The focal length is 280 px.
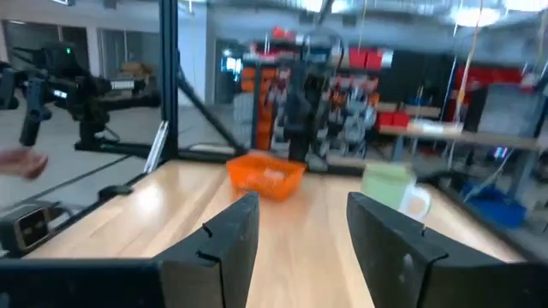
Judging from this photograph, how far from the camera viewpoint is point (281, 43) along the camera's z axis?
371.0 cm

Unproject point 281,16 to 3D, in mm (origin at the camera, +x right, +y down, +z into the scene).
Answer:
(91, -2107, 4188)

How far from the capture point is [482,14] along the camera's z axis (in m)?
3.78

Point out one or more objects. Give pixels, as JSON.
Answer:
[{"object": "bin", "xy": [267, 174]}]

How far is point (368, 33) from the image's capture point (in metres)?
4.03

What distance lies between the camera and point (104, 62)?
4.47 metres

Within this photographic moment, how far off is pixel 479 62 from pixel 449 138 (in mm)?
2650

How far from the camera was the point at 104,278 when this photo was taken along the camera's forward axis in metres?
0.04

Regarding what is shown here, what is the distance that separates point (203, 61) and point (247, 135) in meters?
2.24

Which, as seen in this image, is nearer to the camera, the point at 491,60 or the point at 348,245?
the point at 348,245

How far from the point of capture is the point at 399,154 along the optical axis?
2494 millimetres

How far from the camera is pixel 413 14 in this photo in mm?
3905

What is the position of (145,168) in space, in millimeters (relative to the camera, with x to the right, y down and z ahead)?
(-316, 33, 676)

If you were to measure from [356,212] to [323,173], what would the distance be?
2.221ft

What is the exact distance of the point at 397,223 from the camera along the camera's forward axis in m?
0.08

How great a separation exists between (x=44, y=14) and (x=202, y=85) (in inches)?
104.19

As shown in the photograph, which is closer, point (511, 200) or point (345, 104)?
point (345, 104)

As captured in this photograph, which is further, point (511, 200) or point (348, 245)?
point (511, 200)
